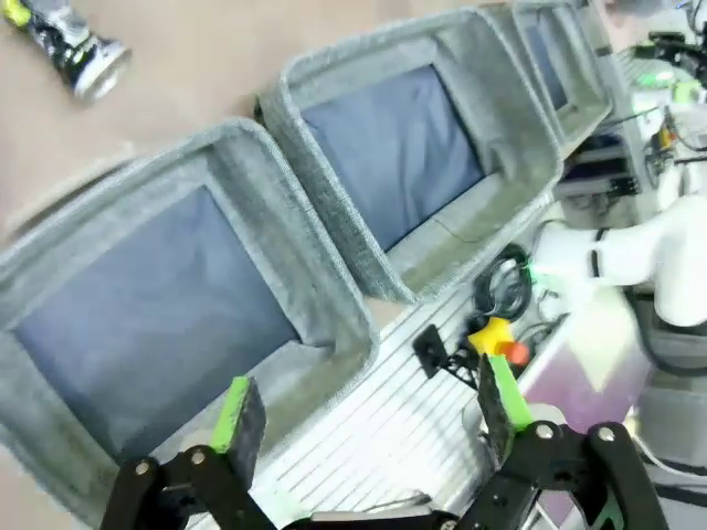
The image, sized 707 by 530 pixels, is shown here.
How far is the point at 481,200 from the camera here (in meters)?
0.458

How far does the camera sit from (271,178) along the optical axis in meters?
0.285

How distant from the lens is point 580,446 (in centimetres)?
8.6

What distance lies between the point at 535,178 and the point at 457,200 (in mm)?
101

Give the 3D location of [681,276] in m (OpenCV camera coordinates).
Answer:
(0.545, 0.009, 0.508)

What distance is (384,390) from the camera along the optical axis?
24.00 inches

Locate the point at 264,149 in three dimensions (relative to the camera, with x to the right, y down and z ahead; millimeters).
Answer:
(-64, -87, 271)

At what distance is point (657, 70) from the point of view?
164.8 centimetres

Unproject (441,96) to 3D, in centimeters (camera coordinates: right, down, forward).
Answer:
(10.8, -21.6, 45.6)

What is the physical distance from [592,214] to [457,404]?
5.649 feet

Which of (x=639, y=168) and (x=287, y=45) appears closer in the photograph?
(x=287, y=45)

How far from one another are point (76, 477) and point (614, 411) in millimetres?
1066

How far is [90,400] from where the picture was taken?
26.3cm

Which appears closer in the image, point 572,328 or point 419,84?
point 419,84

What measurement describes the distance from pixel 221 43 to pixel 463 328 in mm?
594

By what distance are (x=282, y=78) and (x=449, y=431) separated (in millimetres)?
664

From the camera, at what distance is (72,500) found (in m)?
0.202

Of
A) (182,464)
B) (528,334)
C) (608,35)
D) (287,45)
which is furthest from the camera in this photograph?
(608,35)

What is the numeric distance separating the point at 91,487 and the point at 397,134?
44.6 cm

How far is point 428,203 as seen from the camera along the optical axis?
1.472 ft

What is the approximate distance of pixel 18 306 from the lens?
227mm

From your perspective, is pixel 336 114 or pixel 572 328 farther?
pixel 572 328

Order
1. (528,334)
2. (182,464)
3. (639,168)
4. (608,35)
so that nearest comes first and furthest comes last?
(182,464)
(528,334)
(608,35)
(639,168)
